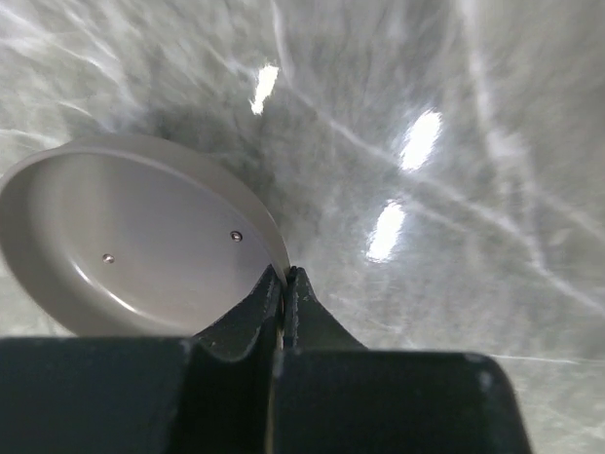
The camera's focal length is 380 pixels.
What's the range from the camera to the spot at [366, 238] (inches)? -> 7.1 inches.
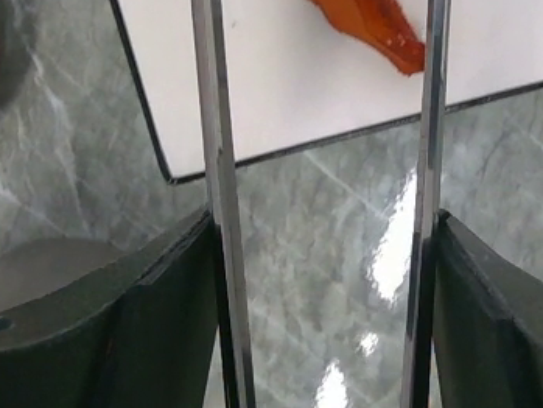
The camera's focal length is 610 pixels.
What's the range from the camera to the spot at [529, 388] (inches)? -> 2.5 inches.
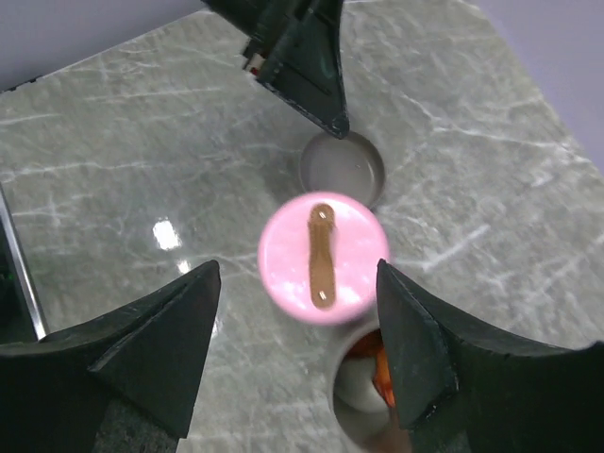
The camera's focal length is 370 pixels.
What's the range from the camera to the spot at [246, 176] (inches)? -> 18.9 inches.
